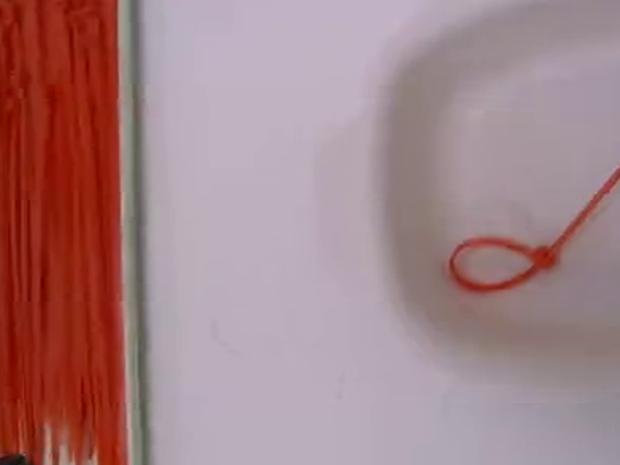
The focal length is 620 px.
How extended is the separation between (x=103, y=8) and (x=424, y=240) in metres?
0.240

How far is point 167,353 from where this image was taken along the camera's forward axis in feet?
1.132

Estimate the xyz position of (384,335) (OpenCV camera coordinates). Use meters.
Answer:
(0.034, 0.048, 0.284)

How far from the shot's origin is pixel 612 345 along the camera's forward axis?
9.08 inches

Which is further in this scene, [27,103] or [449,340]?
[27,103]

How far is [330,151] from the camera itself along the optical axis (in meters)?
0.303

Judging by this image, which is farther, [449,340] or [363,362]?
[363,362]

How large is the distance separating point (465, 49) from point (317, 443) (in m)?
0.190

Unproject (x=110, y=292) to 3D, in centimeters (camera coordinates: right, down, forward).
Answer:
(-11.3, 3.5, 35.6)

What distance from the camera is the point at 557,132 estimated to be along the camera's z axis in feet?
0.822

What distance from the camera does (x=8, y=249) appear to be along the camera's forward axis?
1.330 ft

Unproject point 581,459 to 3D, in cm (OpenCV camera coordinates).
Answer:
(10.8, 9.0, 23.9)

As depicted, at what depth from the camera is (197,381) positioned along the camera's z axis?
33.4 centimetres

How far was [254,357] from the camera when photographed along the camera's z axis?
1.041 ft

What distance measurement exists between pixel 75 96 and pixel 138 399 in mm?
183

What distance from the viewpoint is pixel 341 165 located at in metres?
0.300

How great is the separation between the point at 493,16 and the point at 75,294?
27.6cm

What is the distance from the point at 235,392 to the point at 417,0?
211mm

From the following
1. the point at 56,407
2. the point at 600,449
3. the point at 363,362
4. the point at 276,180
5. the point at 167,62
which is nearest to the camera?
the point at 600,449

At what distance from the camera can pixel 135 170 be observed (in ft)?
1.180

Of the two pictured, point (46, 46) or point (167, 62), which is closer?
point (167, 62)

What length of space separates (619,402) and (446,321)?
7.3 centimetres

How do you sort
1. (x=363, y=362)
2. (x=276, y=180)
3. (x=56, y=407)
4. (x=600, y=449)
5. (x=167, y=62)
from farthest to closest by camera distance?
1. (x=56, y=407)
2. (x=167, y=62)
3. (x=276, y=180)
4. (x=363, y=362)
5. (x=600, y=449)
